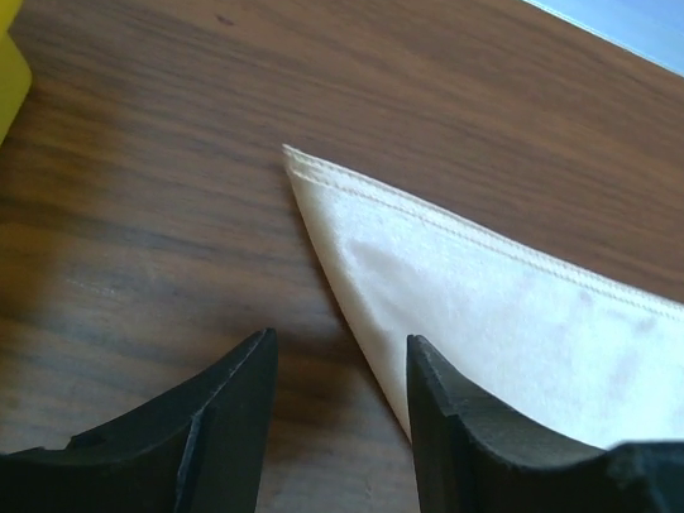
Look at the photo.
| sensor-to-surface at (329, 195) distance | 173 millimetres |
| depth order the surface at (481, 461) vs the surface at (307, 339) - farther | the surface at (307, 339) |
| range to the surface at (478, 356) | 181 millimetres |
